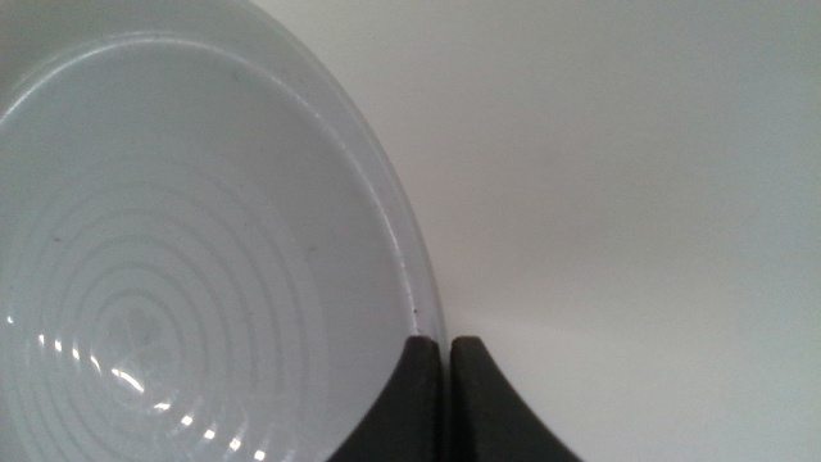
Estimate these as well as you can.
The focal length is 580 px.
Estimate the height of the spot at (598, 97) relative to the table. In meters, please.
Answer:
0.000 m.
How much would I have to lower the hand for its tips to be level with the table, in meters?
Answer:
0.144 m.
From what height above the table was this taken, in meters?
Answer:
0.265 m.
